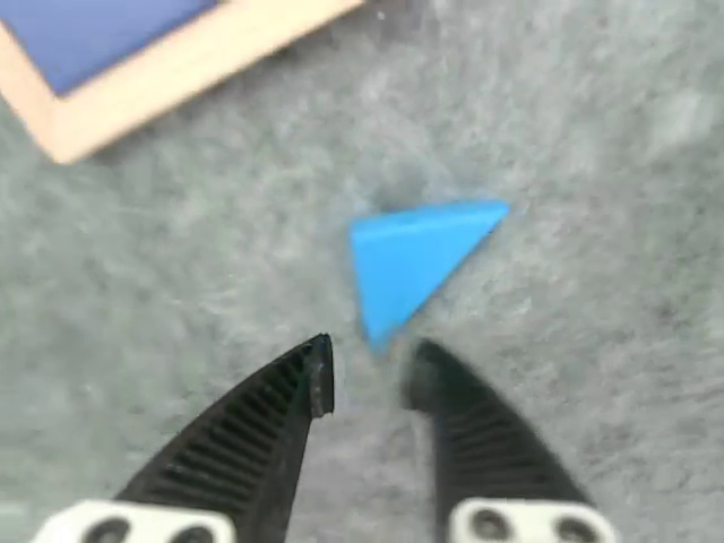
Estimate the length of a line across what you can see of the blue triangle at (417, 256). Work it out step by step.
Physical size ≈ 2.2 cm
Edges: (374, 216), (444, 281)
Apparent size = √((444 − 374)² + (281 − 216)²) = 96 px
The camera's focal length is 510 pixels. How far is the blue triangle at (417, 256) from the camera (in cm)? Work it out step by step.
Distance from the camera = focal length × physical size / apparent size = 510 × 2.2 / 96 = 11.7 cm
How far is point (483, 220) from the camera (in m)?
0.11
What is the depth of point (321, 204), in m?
0.12
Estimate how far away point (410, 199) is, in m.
0.12
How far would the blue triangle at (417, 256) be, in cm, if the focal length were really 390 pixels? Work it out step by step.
Distance from the camera = focal length × physical size / apparent size = 390 × 2.2 / 96 = 8.9 cm
